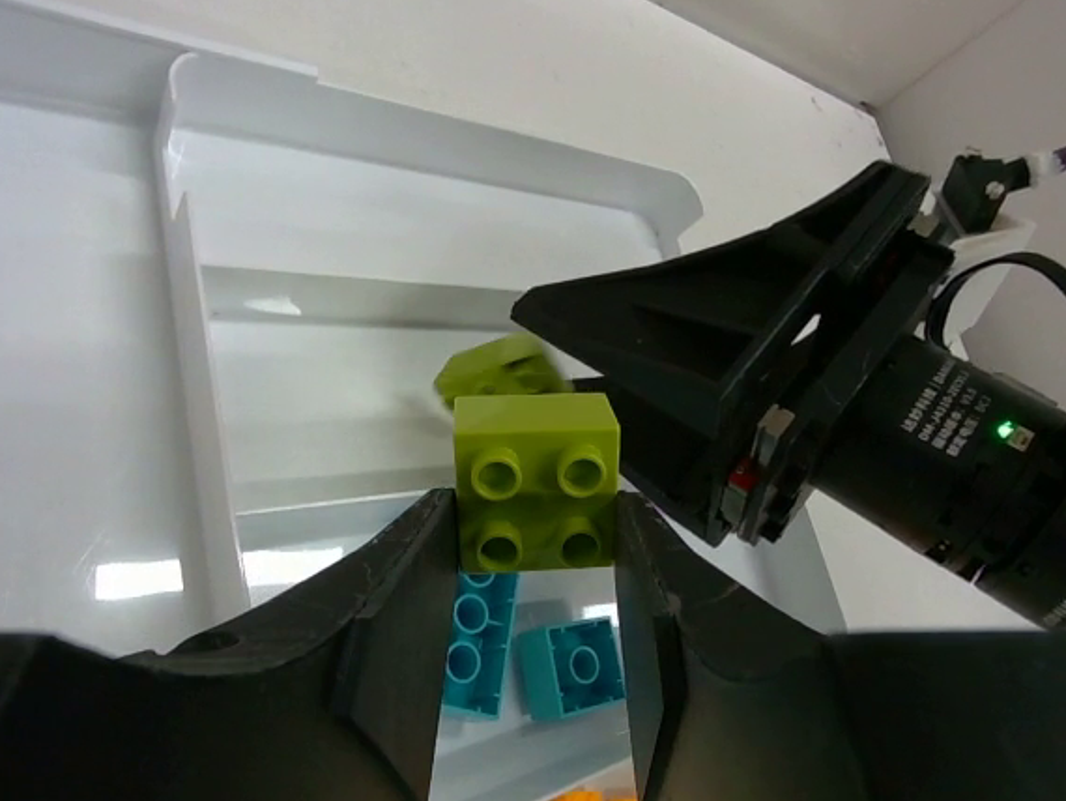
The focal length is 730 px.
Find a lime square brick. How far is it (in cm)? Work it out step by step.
Location: (537, 455)
Edges: (536, 396), (541, 568)
Span in pixels = √((541 - 536)² + (568 - 396)²) = 172 px
Actual span ≈ 3.5 cm
Depth = focal length · actual span / span in pixels = 730 · 3.5 / 172 = 14.9 cm
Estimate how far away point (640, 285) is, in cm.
22.5
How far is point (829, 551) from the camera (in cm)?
41.7
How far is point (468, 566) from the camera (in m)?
0.147
